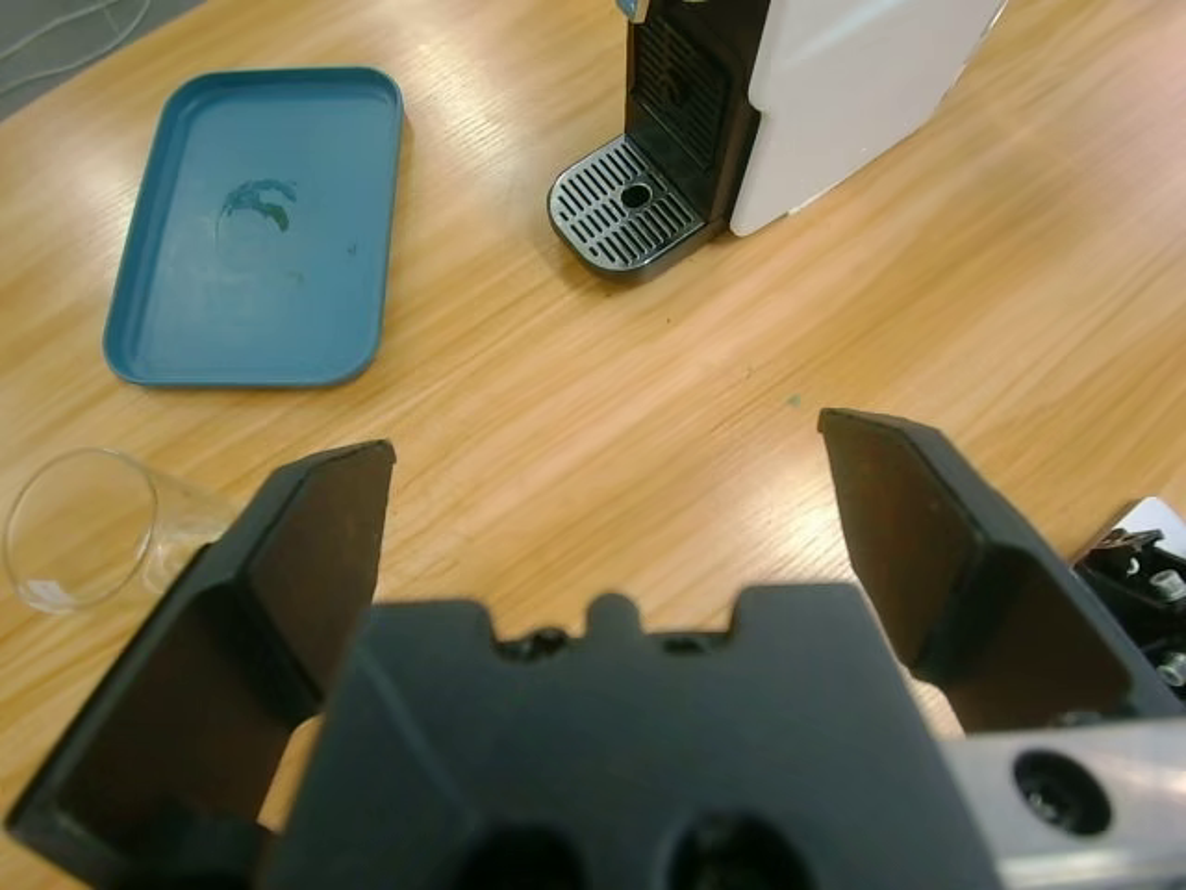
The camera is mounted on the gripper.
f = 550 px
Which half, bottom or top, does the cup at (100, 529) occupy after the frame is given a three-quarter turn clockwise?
bottom
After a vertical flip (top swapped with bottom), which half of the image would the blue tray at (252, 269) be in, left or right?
left
